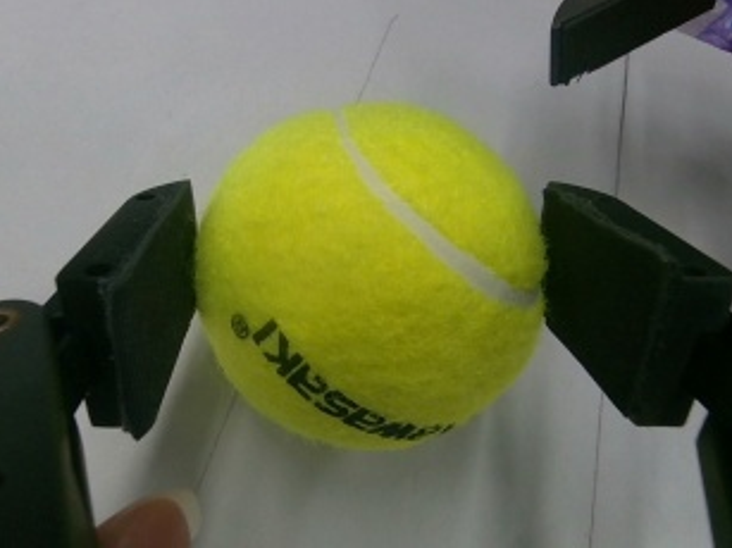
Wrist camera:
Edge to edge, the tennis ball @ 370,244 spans 0.054 metres.
